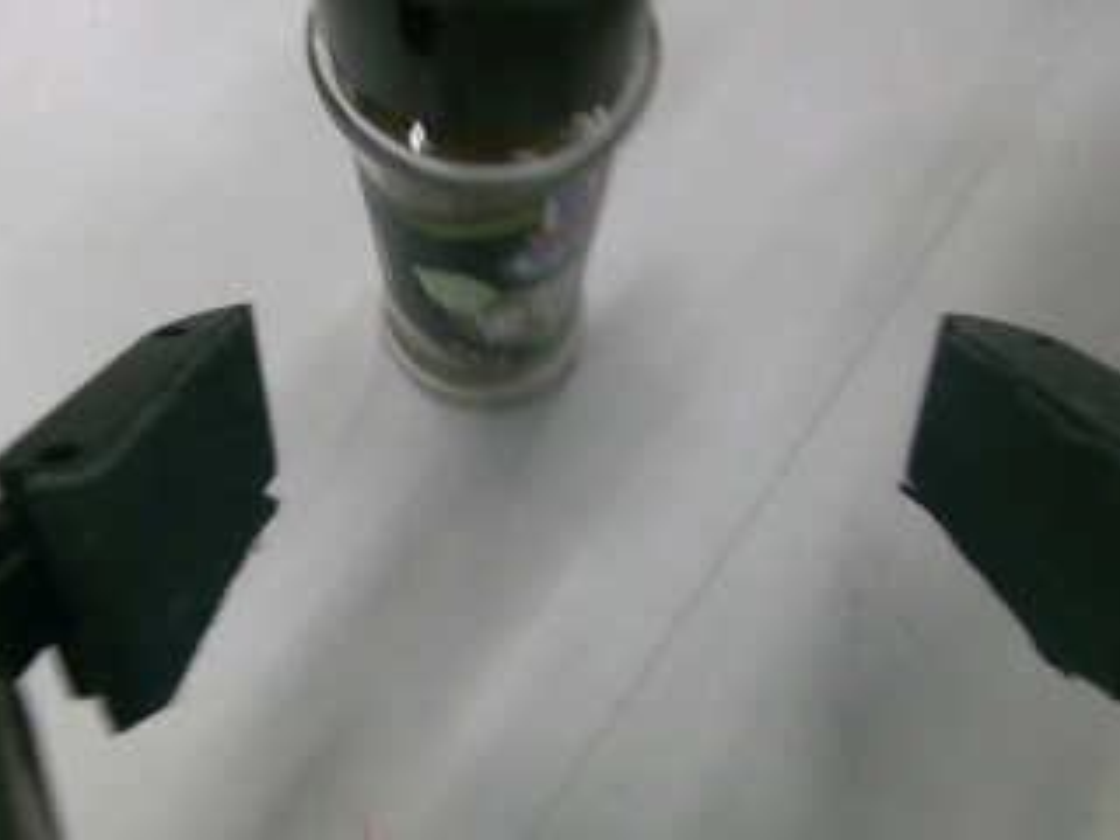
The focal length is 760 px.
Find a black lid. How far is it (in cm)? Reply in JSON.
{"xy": [477, 64], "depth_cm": 7.3}
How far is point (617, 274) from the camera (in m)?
0.170
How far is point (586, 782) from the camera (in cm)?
13.4
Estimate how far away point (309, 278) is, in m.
0.165
